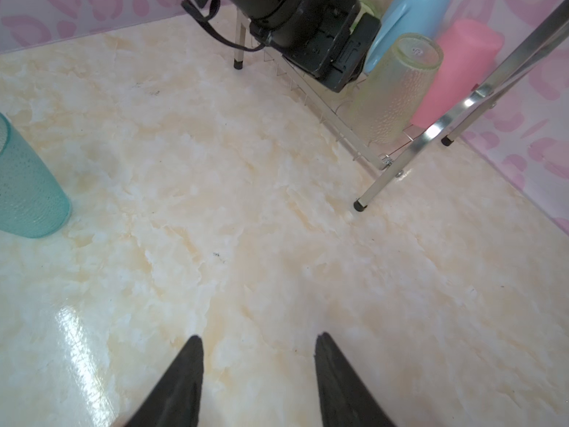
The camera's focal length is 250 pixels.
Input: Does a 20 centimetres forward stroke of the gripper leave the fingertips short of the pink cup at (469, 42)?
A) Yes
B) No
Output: A)
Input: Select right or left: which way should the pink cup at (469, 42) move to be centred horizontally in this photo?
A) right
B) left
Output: B)
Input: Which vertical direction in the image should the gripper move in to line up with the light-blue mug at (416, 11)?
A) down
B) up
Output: B)
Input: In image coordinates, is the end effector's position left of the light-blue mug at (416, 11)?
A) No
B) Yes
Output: B)
